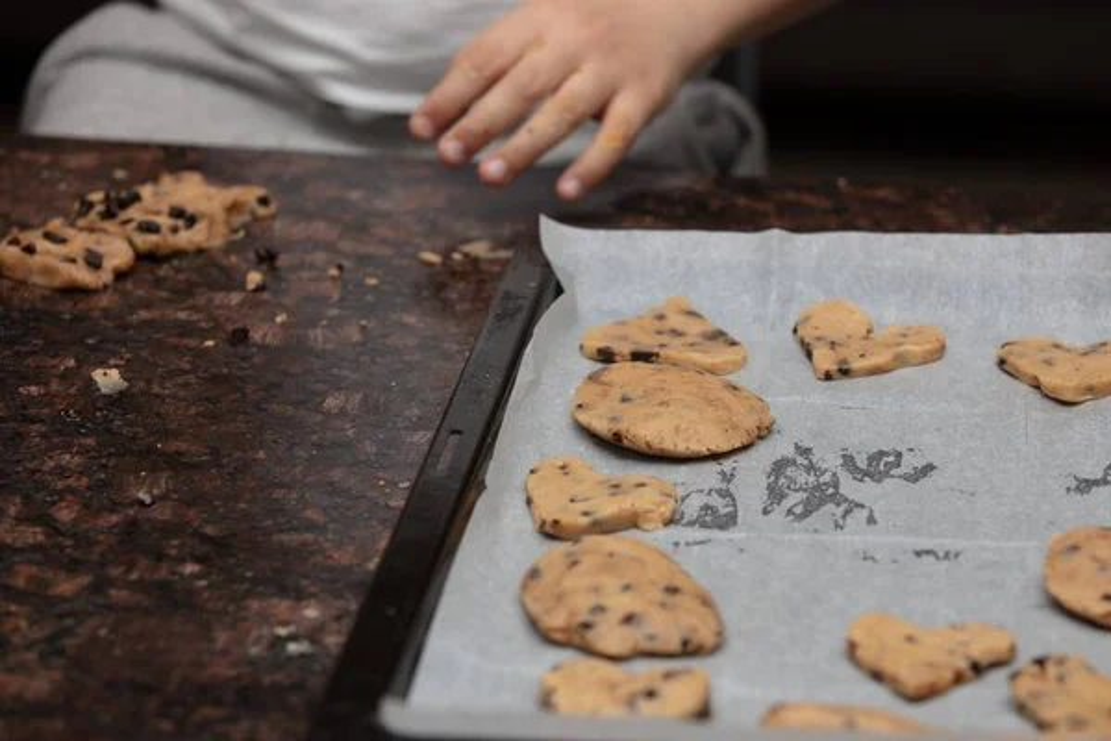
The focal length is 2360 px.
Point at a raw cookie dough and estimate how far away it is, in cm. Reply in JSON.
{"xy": [619, 601], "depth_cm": 81.7}
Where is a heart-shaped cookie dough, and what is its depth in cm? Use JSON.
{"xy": [924, 653], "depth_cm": 79.4}
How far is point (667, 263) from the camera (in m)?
1.095
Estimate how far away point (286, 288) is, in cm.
111.1
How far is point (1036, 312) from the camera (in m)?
1.058
